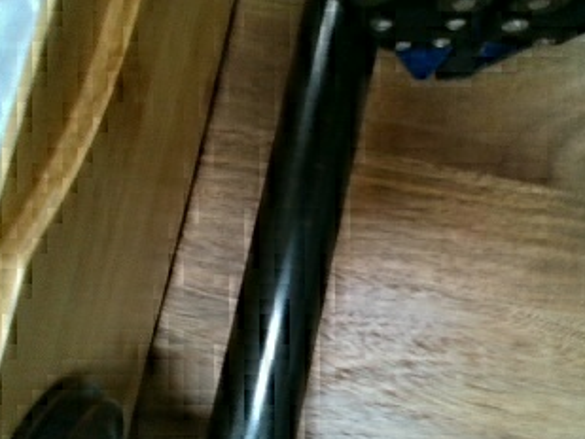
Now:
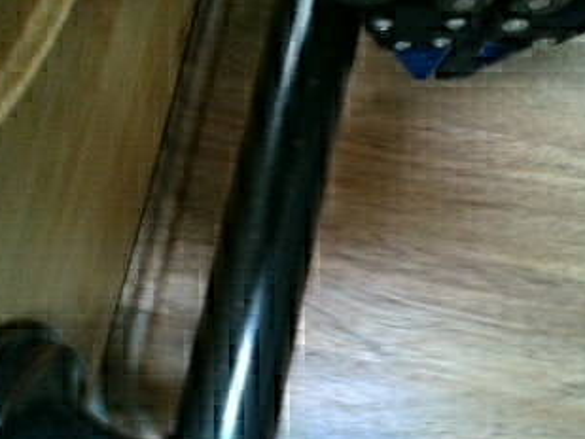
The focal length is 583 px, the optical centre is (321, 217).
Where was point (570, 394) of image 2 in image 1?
[346, 378]
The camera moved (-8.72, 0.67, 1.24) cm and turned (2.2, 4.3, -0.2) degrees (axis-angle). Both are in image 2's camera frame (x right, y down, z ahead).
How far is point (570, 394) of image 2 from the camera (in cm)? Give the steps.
Same point in image 1: (346, 378)
Lens distortion: small
Without the rotation = (346, 378) rotated by (-2.2, -4.3, 0.2) degrees = (302, 402)
Shift in x = 302 - 570 = -268 px
Pixels from centre = 302 - 321 = -19 px
Depth = (focal length * move right - pixels from centre * move ahead) / shift = (583 * (-8.72) - (-19) * 1.24) / (-268) = (-5083.76 - (-23.56)) / (-268) = -5060.2 / (-268) = 18.9 cm
